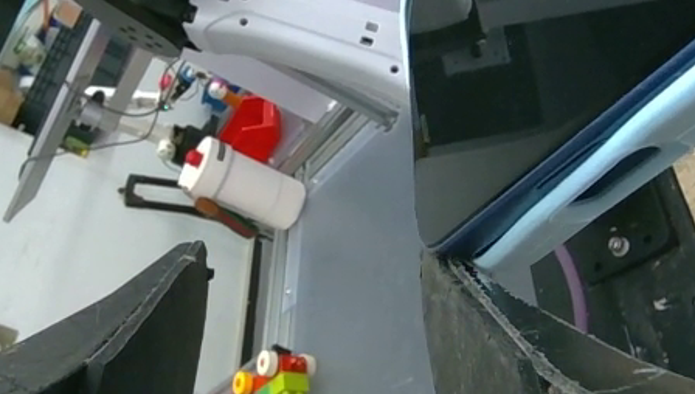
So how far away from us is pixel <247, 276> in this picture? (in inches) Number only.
129.3
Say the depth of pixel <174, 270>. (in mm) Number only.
119
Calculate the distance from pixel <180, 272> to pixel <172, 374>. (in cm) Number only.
1.8
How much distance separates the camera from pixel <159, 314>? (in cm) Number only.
10.4
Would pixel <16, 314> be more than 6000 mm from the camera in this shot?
No
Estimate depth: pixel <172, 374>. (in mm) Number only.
115
